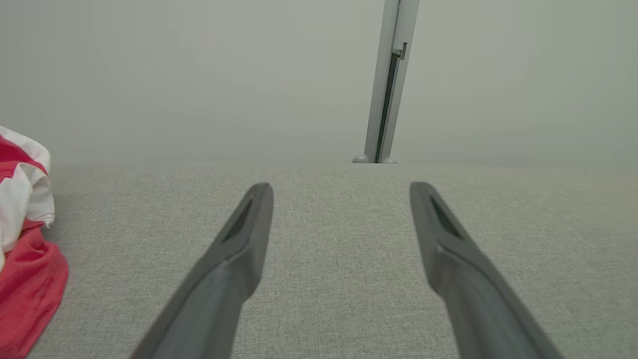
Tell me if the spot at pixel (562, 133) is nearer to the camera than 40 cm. no
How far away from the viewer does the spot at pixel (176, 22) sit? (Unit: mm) about 646 mm
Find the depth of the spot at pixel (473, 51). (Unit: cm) about 69.3 cm
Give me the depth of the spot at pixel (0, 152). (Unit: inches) about 11.7 in
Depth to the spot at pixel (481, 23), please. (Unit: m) about 0.668 m
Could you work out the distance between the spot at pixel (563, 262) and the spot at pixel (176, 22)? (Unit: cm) about 70.4 cm
